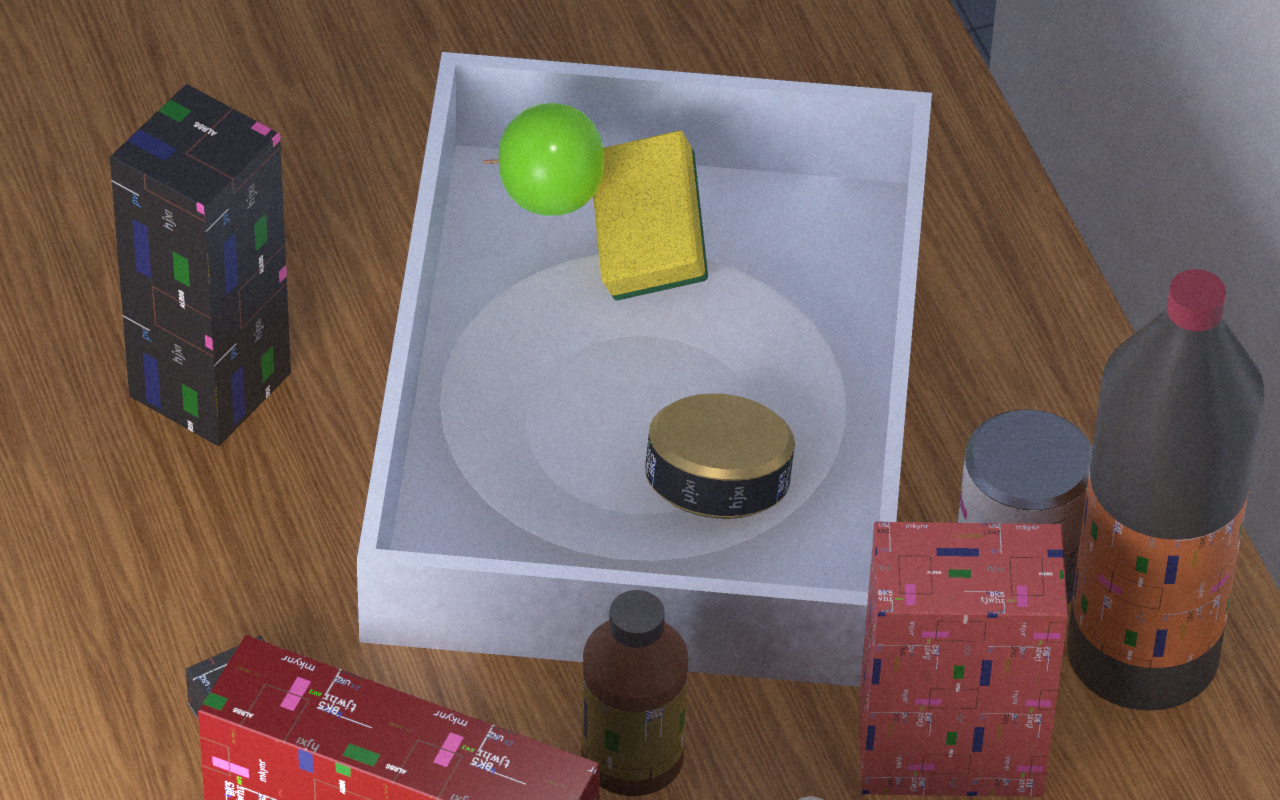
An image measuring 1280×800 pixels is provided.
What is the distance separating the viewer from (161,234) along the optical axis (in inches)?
118.26

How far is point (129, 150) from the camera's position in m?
2.98

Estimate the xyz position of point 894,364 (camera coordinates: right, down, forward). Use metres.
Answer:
(0.148, -0.021, 3.073)

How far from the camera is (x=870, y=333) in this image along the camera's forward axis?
3.18 metres

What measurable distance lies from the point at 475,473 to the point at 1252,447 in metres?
0.48

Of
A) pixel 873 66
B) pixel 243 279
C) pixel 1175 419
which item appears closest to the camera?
pixel 1175 419

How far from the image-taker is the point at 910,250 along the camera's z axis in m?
3.13

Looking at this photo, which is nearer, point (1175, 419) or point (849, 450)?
point (1175, 419)

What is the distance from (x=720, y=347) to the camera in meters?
3.17

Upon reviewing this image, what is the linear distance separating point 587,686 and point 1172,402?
0.36 m

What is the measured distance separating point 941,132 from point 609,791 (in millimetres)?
551

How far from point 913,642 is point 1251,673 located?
264mm

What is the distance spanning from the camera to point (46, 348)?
10.388ft

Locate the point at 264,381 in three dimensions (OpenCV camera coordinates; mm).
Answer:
(-222, -11, 3130)

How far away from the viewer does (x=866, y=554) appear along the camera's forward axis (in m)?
3.07

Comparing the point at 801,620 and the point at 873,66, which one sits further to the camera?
the point at 873,66

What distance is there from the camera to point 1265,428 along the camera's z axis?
11.370 feet
